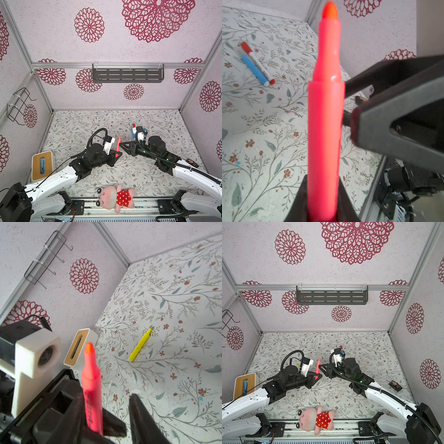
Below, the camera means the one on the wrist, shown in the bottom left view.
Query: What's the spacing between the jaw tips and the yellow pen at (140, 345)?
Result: 12.3 inches
